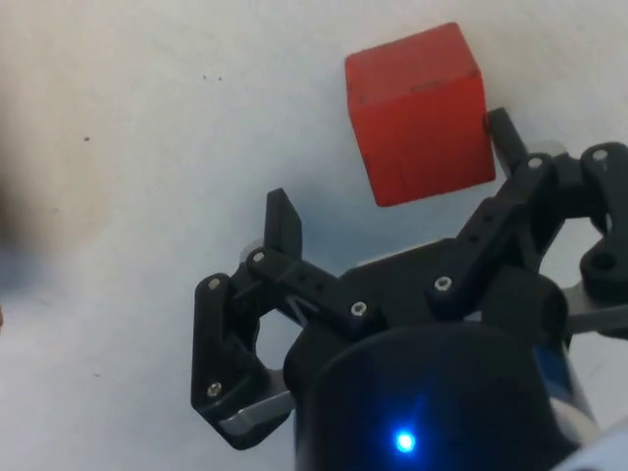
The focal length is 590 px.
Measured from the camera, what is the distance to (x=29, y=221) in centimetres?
31.5

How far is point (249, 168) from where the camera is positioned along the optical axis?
0.966ft

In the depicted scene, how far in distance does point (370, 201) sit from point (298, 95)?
0.069 metres

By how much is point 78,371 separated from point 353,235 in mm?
210

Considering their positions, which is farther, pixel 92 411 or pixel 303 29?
pixel 92 411

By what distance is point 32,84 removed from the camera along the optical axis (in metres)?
0.267

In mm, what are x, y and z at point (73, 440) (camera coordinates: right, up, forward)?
(-180, -144, 446)

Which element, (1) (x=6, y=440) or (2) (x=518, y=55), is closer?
(2) (x=518, y=55)

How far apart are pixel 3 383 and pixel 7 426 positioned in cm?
5.3

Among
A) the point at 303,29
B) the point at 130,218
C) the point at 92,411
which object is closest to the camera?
the point at 303,29

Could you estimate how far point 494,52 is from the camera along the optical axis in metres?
0.258

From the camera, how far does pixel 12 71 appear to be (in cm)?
26.3

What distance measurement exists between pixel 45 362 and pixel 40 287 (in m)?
0.068

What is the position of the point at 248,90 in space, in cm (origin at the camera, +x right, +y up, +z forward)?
(-3.0, 7.0, 26.8)

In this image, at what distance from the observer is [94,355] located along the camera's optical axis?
1.261ft

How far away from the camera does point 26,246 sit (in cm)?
32.6

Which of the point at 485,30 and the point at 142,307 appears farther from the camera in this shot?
the point at 142,307

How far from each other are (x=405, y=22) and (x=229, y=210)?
0.416 feet

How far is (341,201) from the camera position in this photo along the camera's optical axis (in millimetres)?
307

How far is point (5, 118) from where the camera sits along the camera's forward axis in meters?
0.277

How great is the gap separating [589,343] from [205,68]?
0.285 m

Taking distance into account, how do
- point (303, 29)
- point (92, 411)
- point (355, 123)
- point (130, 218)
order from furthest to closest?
point (92, 411) → point (130, 218) → point (303, 29) → point (355, 123)

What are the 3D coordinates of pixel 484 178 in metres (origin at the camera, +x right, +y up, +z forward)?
(0.067, 0.027, 0.237)
